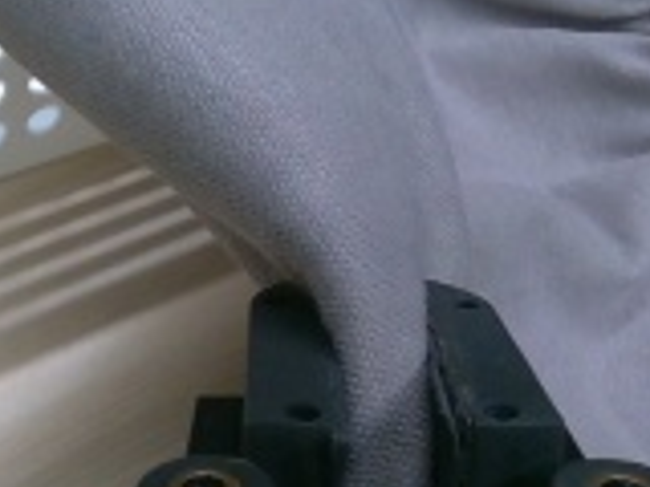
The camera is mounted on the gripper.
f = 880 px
The camera's distance to the point at (485, 18) is greater than its distance to the point at (461, 383) by 0.117 m.
Comparing the point at (54, 34) and the point at (522, 245), the more distant object is the point at (522, 245).
The straight-line distance between the point at (643, 46) and the point at (54, 286) is 0.154 m.
From where the picture was taken, the point at (643, 46) is about 0.199 m away.
The camera's distance to the point at (18, 282) comes out to 0.228 m.
In camera coordinates, the point at (54, 286) has a depth of 0.230 m.
distance from the point at (18, 282) to the point at (522, 245) is roughly 0.130 m
